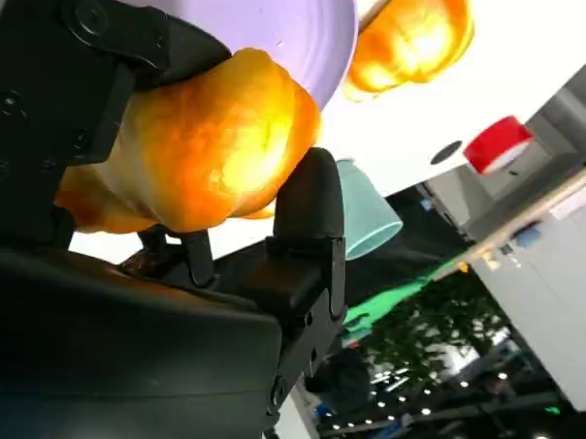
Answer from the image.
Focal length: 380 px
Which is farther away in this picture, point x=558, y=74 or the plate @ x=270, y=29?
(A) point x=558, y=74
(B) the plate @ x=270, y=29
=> A
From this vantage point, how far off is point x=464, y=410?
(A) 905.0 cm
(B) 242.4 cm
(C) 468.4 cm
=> C
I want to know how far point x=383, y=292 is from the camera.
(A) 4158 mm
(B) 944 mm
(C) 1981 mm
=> B
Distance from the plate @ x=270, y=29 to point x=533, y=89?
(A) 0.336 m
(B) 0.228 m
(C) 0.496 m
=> C
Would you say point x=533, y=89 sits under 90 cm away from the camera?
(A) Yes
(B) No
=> A
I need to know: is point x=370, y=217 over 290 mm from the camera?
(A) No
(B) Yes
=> B
